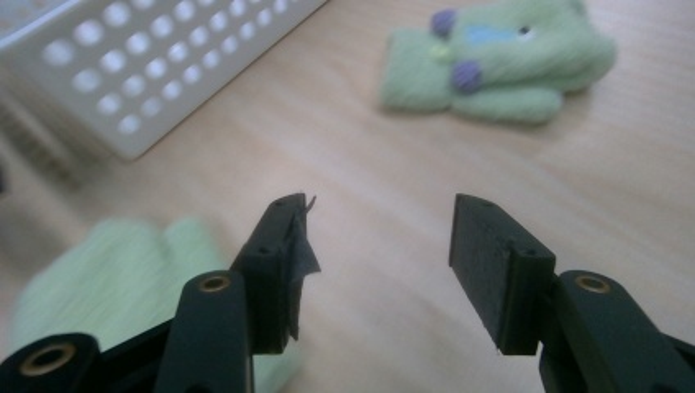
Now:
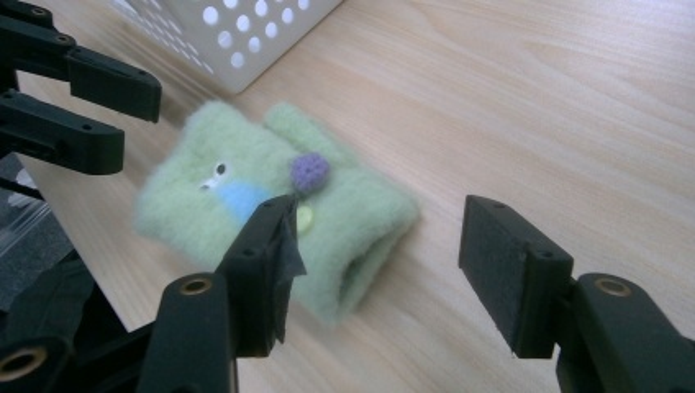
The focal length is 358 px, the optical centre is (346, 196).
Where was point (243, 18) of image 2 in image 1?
[135, 79]
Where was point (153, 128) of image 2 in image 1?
[26, 197]
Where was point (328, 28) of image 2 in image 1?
[243, 86]
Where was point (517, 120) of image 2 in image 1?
[435, 207]
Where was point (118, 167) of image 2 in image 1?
moved
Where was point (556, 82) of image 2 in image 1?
[475, 164]
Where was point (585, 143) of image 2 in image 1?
hidden
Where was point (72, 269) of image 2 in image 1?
out of view
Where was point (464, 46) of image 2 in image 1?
[384, 117]
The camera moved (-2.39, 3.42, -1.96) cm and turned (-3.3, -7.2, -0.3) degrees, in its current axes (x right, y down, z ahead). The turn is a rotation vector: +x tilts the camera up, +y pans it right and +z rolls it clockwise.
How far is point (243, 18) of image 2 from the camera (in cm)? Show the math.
In image 1: (135, 79)
Lens distortion: small
Corrected for the turn = (135, 79) rotated by (3.3, 7.2, 0.3) degrees = (189, 63)
Parallax in x = 189 - 243 = -54 px
Pixels from centre = 189 - 346 = -157 px
Depth = (focal length × move right - pixels from centre × move ahead) / parallax = (358 × (-2.39) - (-157) × (-1.96)) / (-54) = (-855.62 - 307.72) / (-54) = -1163.34 / (-54) = 21.5 cm
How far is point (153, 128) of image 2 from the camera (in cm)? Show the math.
In image 1: (26, 197)
Lens distortion: small
Corrected for the turn = (26, 197) rotated by (3.3, 7.2, 0.3) degrees = (99, 176)
Parallax in x = 99 - 153 = -54 px
Pixels from centre = 99 - 346 = -247 px
Depth = (focal length × move right - pixels from centre × move ahead) / parallax = (358 × (-2.39) - (-247) × (-1.96)) / (-54) = (-855.62 - 484.12) / (-54) = -1339.74 / (-54) = 24.8 cm
